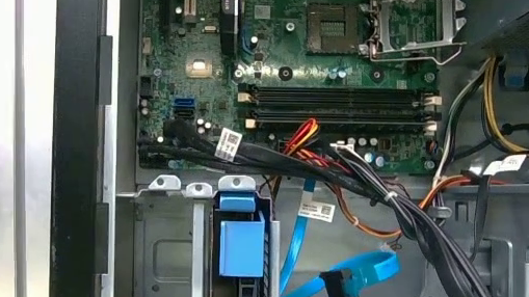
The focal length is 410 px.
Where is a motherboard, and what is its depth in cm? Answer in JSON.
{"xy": [261, 37], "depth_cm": 33.7}
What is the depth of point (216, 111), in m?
0.336
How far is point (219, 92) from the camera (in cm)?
33.6
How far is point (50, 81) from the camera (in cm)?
35.8
